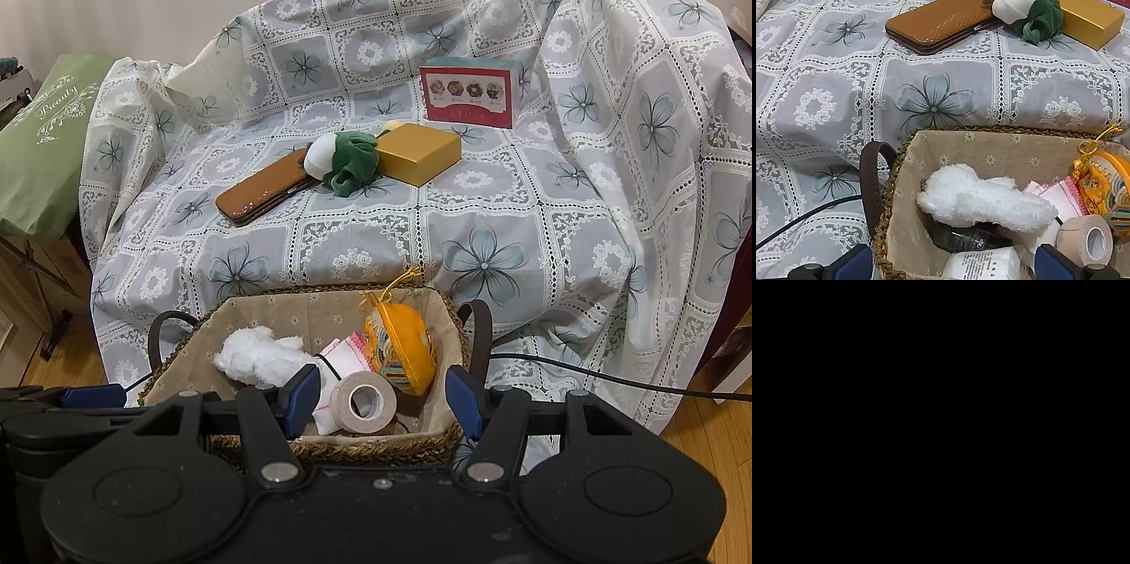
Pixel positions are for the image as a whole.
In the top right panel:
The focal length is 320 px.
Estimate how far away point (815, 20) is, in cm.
36.2
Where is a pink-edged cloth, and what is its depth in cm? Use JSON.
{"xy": [1060, 194], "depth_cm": 28.0}
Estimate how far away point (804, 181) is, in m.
0.340
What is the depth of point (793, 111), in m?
0.283
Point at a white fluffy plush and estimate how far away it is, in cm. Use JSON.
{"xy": [979, 198], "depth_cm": 24.0}
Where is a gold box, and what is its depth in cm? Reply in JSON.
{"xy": [1092, 18], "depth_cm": 32.5}
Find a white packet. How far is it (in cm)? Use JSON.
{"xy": [987, 267], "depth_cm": 22.9}
